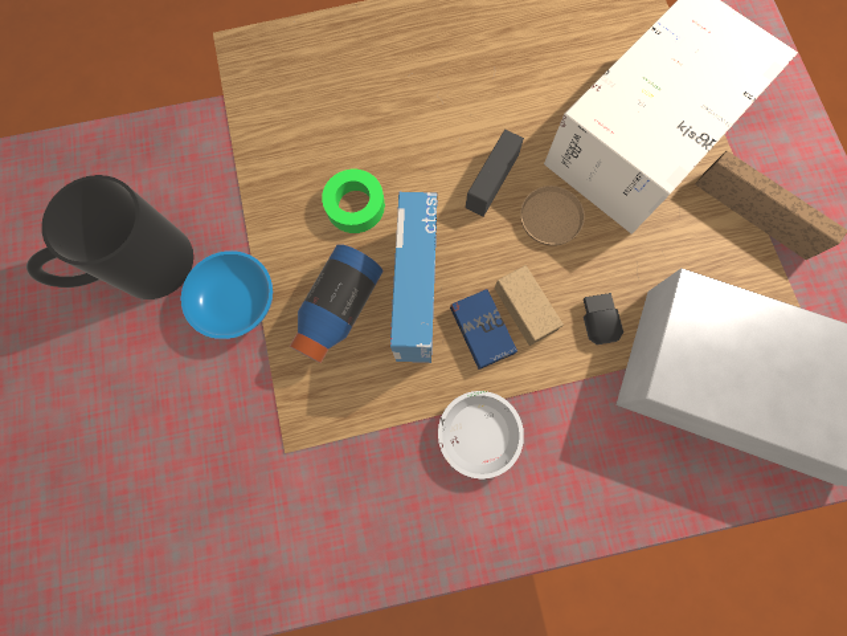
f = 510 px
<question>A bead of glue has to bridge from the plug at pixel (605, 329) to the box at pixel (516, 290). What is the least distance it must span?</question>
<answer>2.5 cm.</answer>
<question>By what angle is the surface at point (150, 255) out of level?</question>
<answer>90°.</answer>
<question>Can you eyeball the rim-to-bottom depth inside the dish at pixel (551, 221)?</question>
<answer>0.7 cm.</answer>
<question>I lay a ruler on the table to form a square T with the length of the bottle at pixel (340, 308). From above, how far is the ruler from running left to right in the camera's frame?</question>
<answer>30°.</answer>
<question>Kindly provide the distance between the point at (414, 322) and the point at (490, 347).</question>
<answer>8.6 cm.</answer>
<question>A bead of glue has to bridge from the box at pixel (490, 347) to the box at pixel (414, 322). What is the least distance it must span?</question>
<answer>1.5 cm.</answer>
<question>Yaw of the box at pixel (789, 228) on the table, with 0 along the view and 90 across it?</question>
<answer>47°.</answer>
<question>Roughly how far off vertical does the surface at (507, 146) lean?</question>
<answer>89°.</answer>
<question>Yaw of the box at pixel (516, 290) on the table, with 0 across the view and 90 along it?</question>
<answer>61°.</answer>
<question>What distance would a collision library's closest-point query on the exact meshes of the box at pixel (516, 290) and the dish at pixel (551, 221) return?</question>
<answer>3.3 cm.</answer>
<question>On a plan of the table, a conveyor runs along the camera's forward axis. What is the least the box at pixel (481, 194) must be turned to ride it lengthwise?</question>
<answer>32°.</answer>
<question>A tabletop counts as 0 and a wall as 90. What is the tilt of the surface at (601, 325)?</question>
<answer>2°.</answer>
